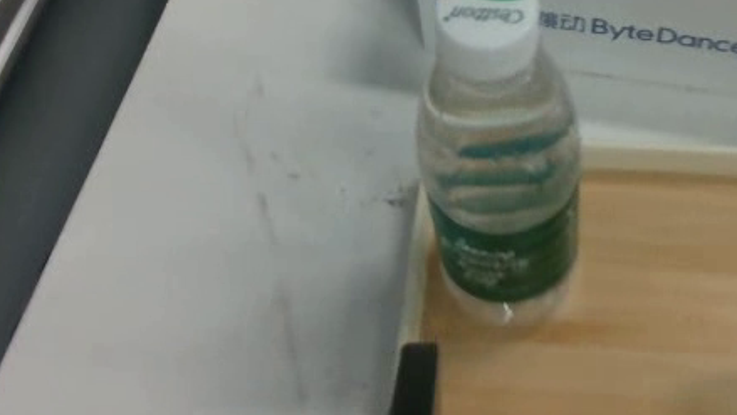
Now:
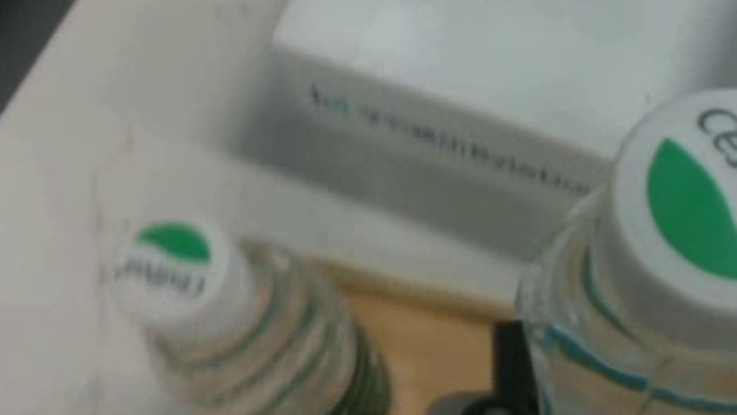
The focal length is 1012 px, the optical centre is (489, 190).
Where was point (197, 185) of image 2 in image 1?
[331, 113]
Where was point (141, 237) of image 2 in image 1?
out of view
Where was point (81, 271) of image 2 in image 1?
[241, 201]
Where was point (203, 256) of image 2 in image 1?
out of view
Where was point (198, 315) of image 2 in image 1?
[523, 39]
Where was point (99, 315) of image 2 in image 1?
[269, 233]
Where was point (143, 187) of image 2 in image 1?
[281, 123]
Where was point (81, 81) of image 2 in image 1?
[198, 46]
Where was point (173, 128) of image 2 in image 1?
[296, 71]
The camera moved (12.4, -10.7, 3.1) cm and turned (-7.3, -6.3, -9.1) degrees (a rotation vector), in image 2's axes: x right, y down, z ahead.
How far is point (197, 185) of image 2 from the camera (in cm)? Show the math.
Match in image 1: (331, 113)
Lens distortion: small
Corrected for the turn = (331, 113) rotated by (7.3, 6.3, 9.1) degrees = (466, -32)
Shift in x = 466 − 197 = 269 px
Pixels from centre = 466 − 489 = -23 px
Depth = (focal length × move right − pixels from centre × move ahead) ÷ shift = (1012 × 12.4 − (-23) × 3.1) ÷ 269 = (12548.8 − (-71.3)) ÷ 269 = 12620.1 ÷ 269 = 46.9 cm
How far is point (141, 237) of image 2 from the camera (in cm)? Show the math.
Match in image 1: out of view, so can't triangulate
Estimated depth ≈ 26.0 cm
